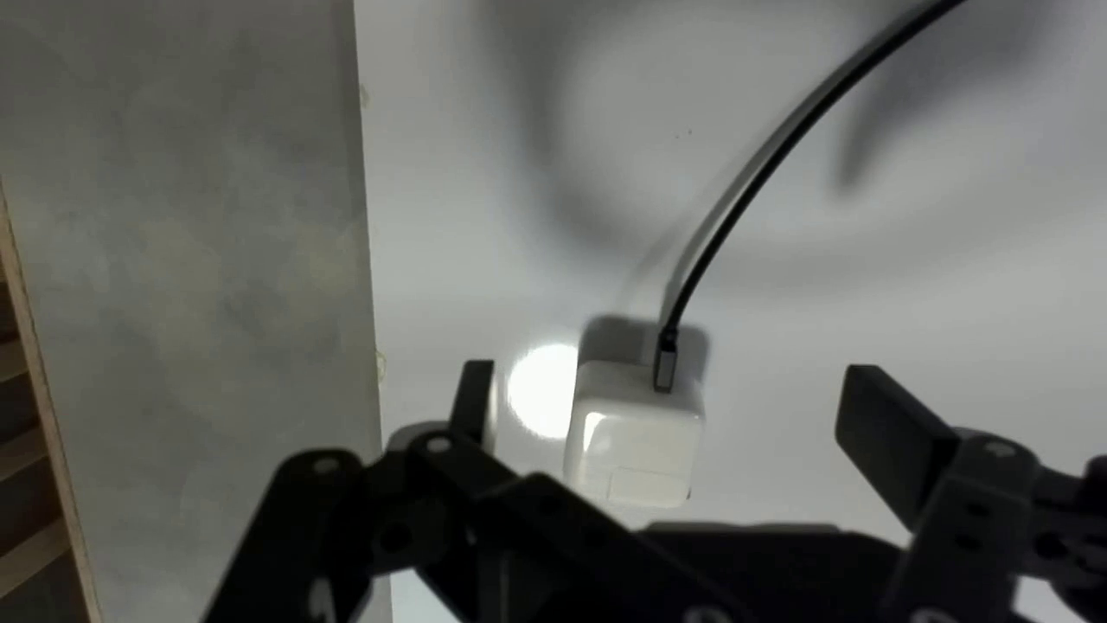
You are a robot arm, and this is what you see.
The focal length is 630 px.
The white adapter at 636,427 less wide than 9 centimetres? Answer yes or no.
yes

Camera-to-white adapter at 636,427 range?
roughly 20.8 centimetres

